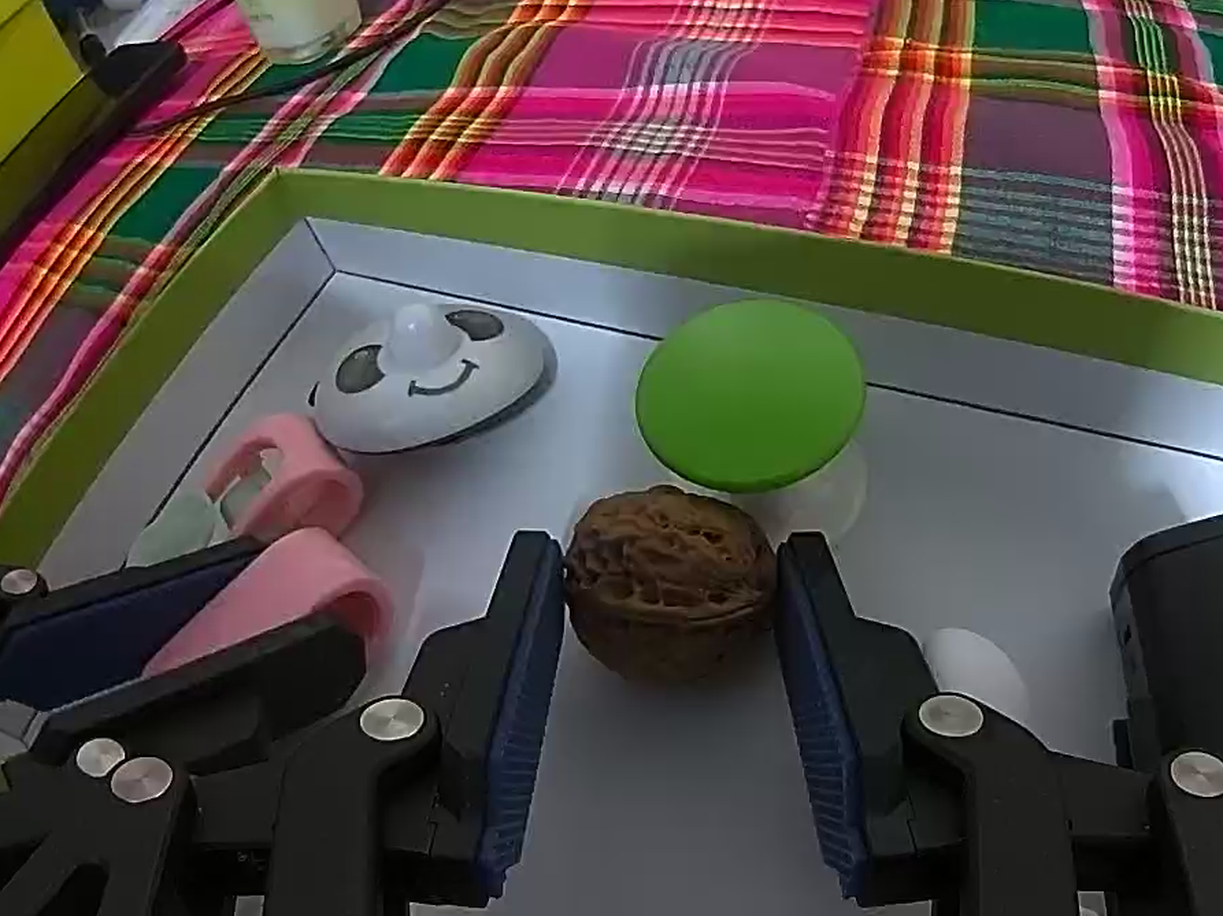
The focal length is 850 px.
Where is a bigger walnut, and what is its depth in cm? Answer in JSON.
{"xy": [669, 574], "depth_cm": 10.8}
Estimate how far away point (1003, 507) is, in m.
0.13
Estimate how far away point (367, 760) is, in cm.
7.0
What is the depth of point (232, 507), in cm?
13.5
